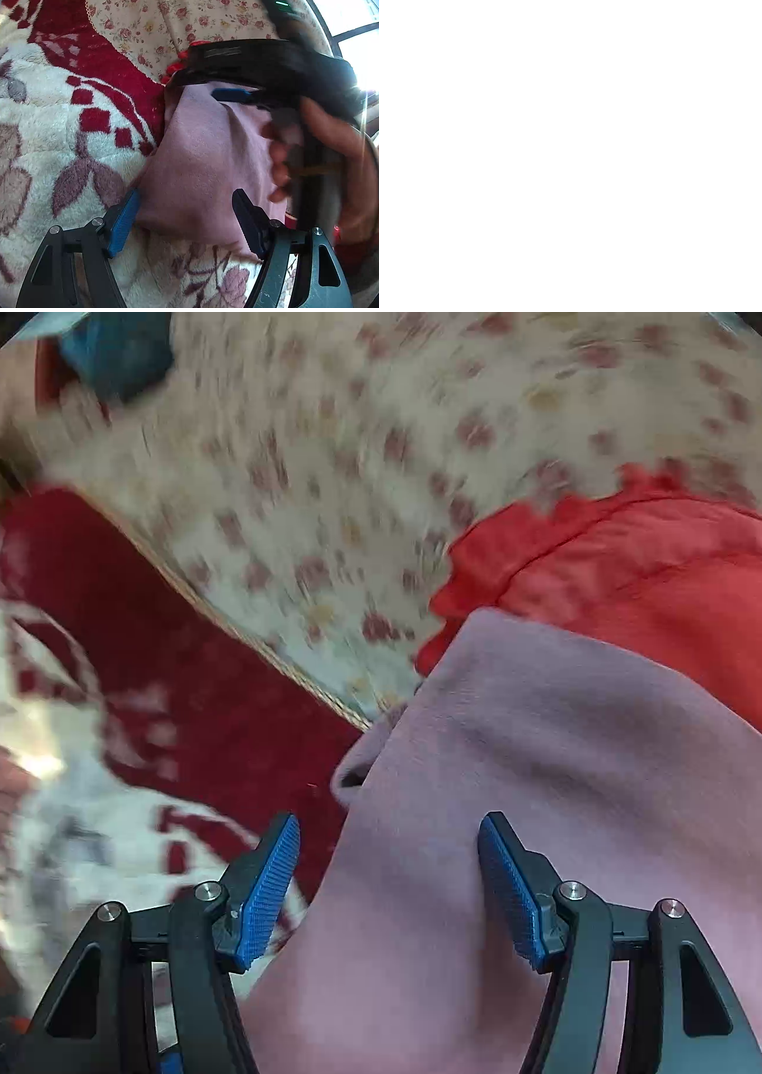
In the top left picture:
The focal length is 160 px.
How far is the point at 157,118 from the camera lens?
19.1 centimetres

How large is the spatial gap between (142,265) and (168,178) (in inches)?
2.95

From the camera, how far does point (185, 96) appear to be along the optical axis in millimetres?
176

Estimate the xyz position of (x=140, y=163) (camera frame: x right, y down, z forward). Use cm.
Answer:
(-4.6, 0.9, 14.4)

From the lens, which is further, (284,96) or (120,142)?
(120,142)

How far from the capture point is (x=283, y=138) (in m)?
0.098

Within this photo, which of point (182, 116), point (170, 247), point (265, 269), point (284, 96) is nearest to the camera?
point (265, 269)

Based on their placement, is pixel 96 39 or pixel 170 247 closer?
pixel 170 247

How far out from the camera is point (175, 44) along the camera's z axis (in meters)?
0.279

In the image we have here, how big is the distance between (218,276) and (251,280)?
11.1 cm

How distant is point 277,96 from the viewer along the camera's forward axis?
0.275 ft

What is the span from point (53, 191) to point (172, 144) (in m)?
0.103

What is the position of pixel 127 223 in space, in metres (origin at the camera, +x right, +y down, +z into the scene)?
(-0.038, 0.043, 0.087)

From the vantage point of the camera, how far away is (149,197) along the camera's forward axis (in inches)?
4.61

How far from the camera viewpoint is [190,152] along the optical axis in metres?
0.142

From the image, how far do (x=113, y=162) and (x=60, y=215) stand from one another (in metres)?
0.063

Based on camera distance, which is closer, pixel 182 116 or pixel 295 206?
pixel 295 206

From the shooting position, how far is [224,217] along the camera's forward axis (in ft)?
0.469

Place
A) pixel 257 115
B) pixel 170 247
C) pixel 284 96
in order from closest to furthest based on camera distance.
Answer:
pixel 284 96, pixel 170 247, pixel 257 115

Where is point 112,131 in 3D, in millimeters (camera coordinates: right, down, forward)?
(-69, -20, 130)

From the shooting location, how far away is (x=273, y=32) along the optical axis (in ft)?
0.932

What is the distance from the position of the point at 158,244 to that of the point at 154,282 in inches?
1.27

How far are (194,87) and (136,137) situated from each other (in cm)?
9.6
